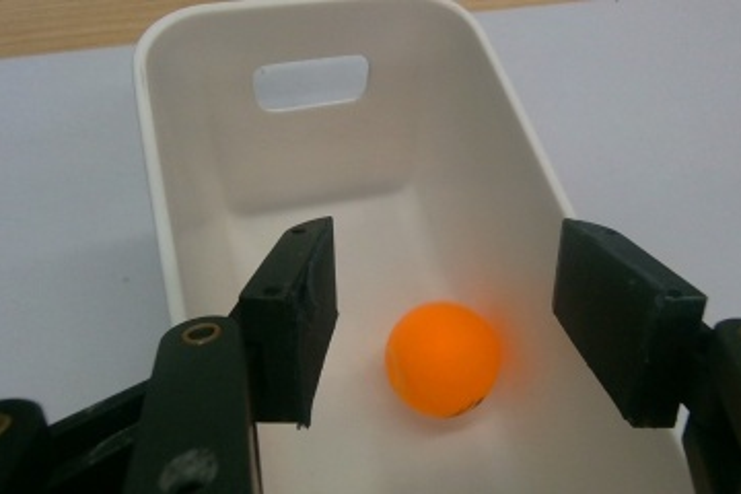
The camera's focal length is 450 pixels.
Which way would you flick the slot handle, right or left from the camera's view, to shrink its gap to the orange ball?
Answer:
Right
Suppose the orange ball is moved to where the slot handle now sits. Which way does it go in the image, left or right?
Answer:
Left
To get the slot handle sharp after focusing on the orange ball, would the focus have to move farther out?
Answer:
Yes
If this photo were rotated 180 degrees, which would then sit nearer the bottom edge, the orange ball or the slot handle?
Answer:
The slot handle
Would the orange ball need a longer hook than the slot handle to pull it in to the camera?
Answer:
No
